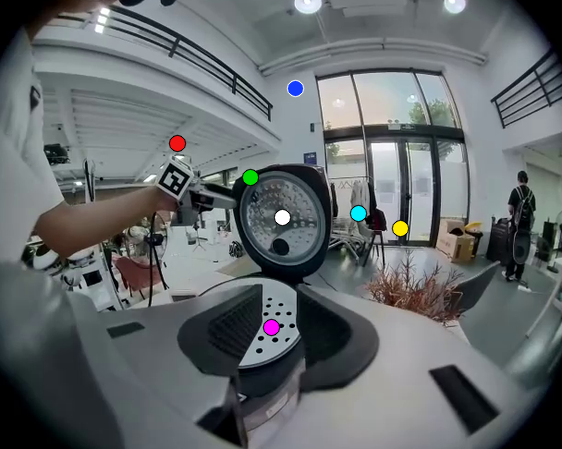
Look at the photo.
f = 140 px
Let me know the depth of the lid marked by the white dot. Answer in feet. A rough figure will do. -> 1 foot.
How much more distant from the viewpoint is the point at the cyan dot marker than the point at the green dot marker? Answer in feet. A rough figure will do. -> 6 feet.
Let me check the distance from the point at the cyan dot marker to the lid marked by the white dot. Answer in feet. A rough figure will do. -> 7 feet.
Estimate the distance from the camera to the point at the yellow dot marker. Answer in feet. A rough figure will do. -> 8 feet.
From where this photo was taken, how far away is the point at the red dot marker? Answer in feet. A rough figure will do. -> 8 feet.
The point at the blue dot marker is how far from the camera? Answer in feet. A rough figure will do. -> 9 feet.
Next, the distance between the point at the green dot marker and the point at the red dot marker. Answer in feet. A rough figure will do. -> 12 feet.
